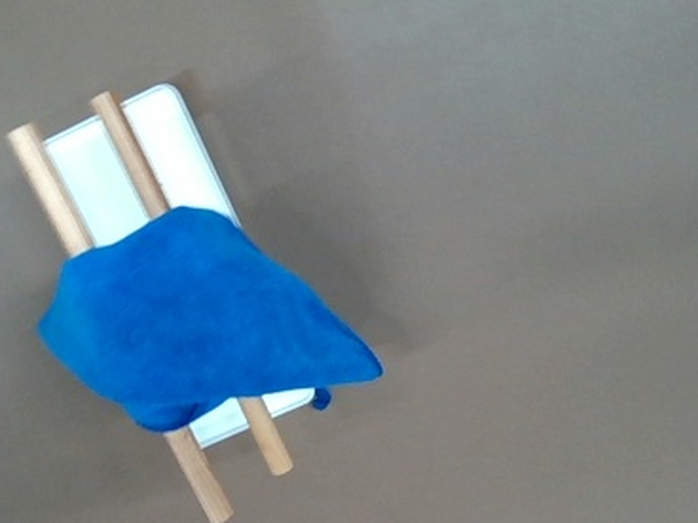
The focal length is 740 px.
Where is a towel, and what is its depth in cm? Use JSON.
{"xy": [175, 321], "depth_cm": 38.8}
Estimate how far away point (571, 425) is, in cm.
55.1
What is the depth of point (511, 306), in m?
0.524
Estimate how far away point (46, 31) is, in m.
0.467
